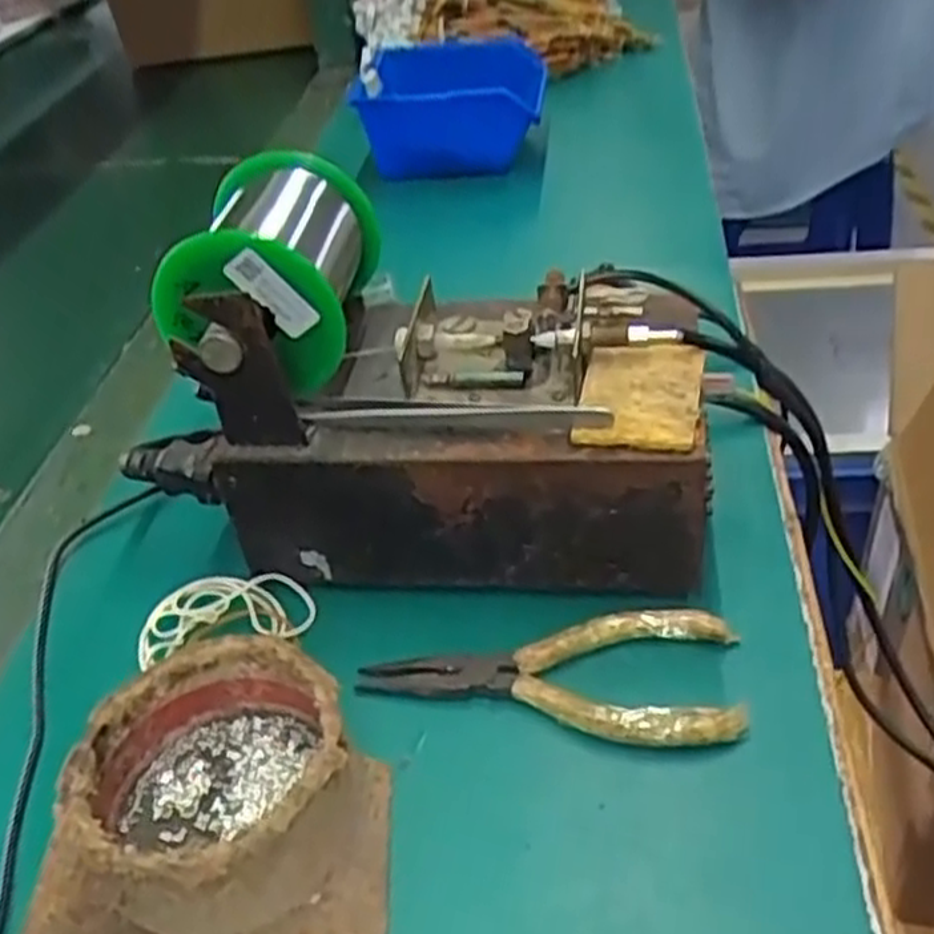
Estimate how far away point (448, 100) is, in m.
0.69
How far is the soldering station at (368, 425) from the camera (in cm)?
38.3
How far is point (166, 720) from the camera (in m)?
0.28
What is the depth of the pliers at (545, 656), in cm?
34.2
